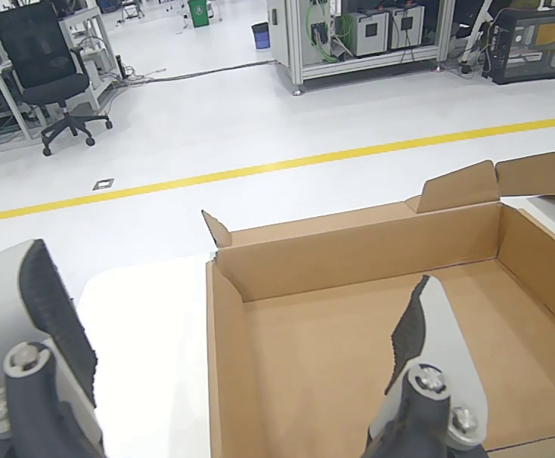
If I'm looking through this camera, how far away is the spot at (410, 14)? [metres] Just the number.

2.964

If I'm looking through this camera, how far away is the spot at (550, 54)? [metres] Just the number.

2.863

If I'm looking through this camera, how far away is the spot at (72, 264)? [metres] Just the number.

1.650

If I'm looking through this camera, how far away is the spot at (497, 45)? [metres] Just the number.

2.783

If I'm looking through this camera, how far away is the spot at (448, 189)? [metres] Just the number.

0.516

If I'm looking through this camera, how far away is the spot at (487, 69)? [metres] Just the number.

2.911

